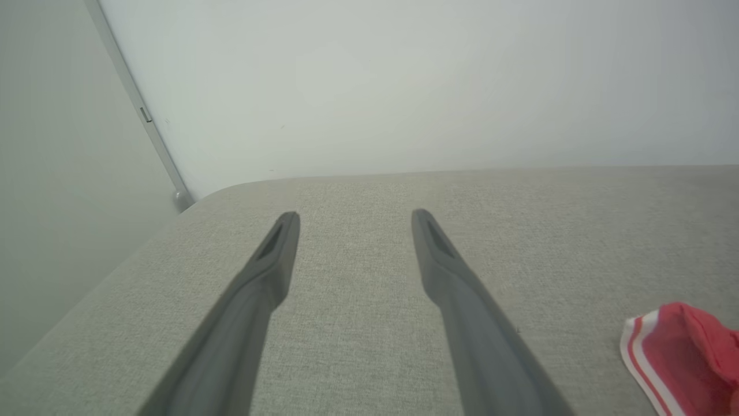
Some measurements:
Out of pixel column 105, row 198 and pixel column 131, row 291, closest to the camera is pixel column 131, row 291.
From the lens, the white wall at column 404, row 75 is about 547 millimeters away.
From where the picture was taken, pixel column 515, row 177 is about 393 millimeters away.
